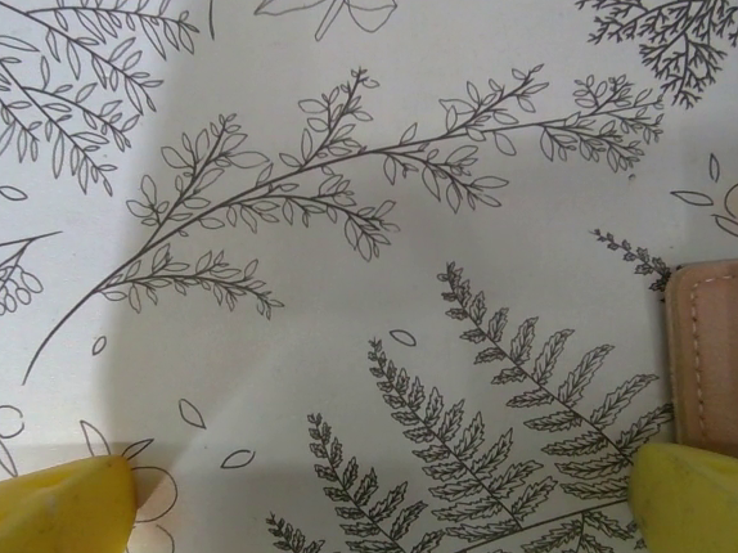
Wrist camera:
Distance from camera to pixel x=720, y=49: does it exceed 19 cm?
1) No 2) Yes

1)

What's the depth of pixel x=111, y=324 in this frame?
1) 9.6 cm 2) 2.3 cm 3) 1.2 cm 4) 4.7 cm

1)

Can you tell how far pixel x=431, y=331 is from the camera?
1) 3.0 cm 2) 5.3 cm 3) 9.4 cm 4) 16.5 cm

3)

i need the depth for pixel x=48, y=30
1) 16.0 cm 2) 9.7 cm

2)

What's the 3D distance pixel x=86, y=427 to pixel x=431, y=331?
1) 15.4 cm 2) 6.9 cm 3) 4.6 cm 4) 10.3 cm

2)

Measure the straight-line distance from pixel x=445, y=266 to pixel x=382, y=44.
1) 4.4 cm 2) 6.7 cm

1)

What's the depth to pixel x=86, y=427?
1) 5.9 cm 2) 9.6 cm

2)

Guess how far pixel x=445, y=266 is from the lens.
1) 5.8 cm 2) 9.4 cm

2)

